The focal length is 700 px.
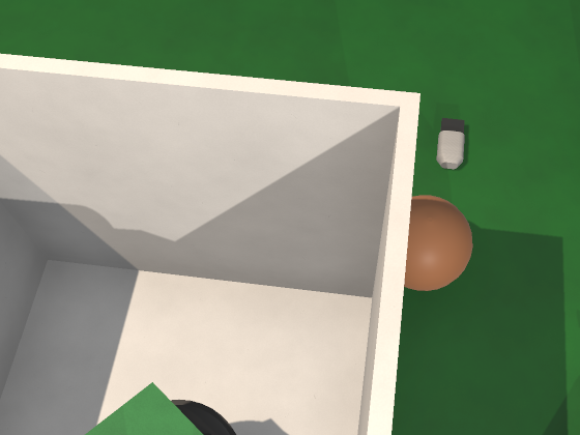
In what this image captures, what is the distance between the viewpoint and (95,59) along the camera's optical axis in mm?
626

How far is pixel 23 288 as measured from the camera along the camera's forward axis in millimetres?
494

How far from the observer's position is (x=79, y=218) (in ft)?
1.499

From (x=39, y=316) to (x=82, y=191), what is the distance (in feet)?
0.428

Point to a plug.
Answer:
(451, 143)

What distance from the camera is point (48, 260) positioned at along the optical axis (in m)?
0.527

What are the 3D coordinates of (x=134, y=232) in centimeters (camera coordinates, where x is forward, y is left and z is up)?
(46.4, 10.3, -1.0)

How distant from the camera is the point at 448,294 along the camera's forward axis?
0.500m

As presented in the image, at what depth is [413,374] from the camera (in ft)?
1.550

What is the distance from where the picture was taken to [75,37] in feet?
2.100

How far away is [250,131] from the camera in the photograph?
0.344 metres

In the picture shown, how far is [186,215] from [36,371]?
0.164m

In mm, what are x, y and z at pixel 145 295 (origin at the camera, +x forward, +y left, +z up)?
(508, 105, -57)

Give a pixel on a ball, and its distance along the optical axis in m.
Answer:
(436, 243), 0.451 m
